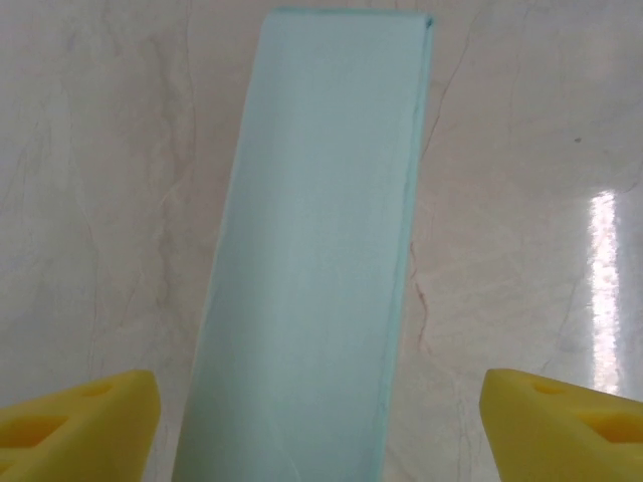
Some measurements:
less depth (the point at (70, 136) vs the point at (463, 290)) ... point at (463, 290)
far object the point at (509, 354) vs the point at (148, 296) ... point at (148, 296)
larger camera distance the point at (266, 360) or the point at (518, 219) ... point at (518, 219)
